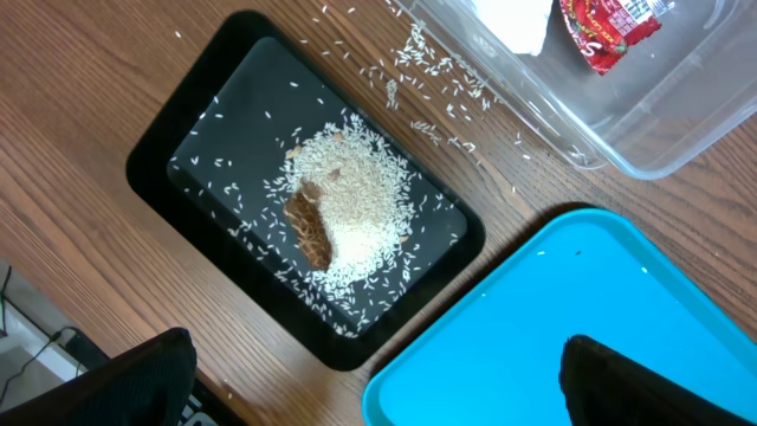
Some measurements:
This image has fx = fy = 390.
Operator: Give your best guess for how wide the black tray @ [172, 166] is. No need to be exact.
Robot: 19 cm
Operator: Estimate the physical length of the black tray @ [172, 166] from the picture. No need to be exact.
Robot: 28 cm
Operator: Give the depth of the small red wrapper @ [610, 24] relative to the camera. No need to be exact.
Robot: 28 cm
